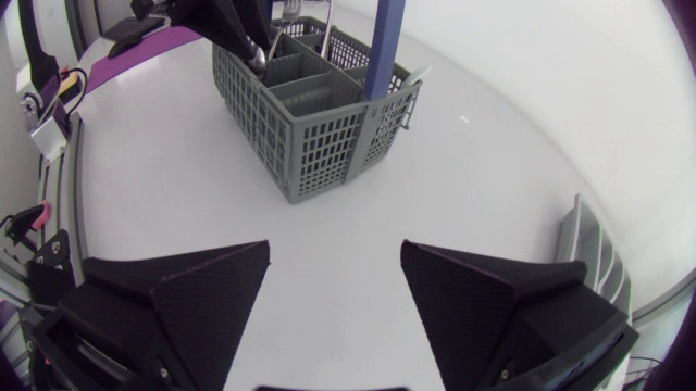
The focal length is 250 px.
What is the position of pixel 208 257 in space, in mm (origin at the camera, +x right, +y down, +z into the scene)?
(-39, 22, 65)

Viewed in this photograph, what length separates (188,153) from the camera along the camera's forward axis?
273 millimetres

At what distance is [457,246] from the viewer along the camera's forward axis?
25.5cm

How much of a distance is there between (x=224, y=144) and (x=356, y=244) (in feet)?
0.663

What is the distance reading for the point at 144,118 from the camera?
0.975 feet

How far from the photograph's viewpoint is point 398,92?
0.208 metres

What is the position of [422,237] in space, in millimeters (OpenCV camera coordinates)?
(92, 59, 256)

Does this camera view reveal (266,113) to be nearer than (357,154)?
Yes

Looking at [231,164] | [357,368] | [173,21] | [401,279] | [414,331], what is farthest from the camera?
[231,164]

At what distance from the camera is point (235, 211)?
0.787 ft

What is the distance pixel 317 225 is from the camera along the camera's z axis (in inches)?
9.69

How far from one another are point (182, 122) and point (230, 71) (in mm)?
133

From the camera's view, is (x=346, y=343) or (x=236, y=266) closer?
(x=236, y=266)

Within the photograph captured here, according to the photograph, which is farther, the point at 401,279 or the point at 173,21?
the point at 401,279

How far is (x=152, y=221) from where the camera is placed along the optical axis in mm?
213

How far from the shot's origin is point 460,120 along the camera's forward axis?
413 mm

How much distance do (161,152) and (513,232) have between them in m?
0.492

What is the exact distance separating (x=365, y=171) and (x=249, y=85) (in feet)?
0.546

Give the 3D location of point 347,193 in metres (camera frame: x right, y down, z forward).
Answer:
(0.010, 0.012, 0.274)

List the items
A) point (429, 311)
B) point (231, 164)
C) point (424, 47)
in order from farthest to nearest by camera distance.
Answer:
point (424, 47) > point (231, 164) > point (429, 311)

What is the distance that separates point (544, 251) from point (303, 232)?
13.75 inches

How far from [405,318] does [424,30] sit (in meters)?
0.757

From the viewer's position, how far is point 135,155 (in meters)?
0.255
